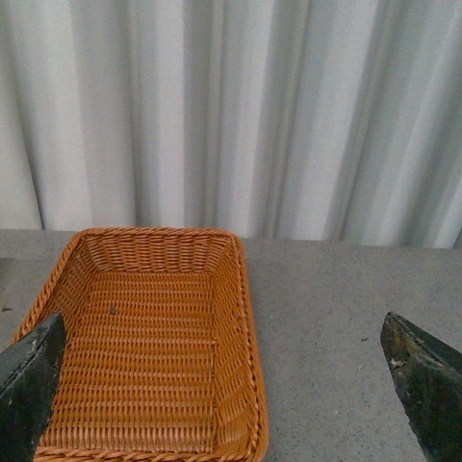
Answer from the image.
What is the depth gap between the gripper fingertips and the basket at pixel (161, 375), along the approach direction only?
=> 8.0 inches
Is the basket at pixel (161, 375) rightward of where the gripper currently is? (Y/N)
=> N
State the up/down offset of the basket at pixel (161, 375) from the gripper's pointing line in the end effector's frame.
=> 10.5 inches down
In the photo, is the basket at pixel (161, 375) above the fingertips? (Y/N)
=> N
